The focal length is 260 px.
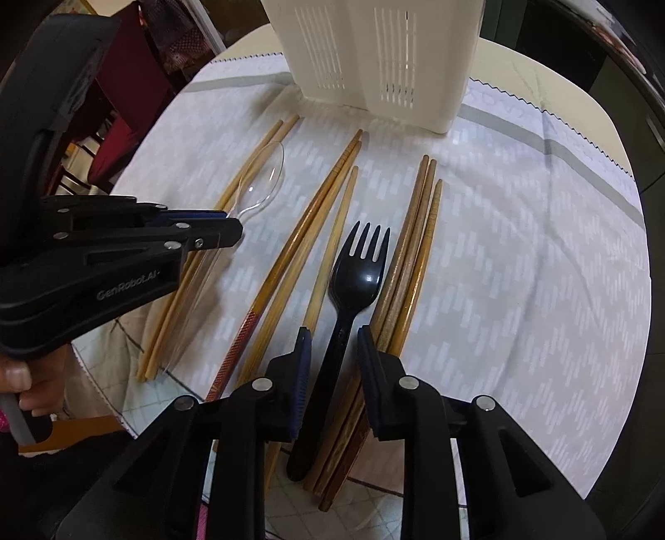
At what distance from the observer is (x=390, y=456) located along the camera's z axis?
0.12 meters

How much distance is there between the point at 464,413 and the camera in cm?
6.4

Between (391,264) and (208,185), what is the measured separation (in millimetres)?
155

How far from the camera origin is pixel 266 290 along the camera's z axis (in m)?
0.15

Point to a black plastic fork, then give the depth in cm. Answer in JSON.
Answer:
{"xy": [353, 283], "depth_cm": 13.5}

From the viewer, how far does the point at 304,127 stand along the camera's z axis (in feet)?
0.59

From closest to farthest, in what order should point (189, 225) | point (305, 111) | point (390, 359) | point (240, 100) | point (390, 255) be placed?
point (390, 359)
point (189, 225)
point (390, 255)
point (305, 111)
point (240, 100)

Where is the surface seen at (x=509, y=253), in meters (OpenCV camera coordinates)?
(0.112, -0.013, 0.131)

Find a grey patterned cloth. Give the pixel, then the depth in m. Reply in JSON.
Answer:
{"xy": [520, 233], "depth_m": 0.132}

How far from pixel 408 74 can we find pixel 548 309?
17.2 cm

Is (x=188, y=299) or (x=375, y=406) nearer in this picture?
(x=375, y=406)

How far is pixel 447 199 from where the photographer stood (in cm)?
14.6

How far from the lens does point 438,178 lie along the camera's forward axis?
15.0 cm

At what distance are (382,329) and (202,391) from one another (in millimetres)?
127

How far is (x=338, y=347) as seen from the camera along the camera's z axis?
5.32 inches

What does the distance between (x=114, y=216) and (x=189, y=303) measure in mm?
81

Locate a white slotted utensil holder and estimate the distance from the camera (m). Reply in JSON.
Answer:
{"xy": [374, 58], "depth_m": 0.116}

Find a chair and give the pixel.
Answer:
(137, 83)

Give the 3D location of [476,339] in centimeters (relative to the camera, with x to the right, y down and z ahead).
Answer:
(8.3, 3.7, 12.5)

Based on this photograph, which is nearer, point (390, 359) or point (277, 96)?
point (390, 359)

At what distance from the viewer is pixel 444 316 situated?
13.2 centimetres
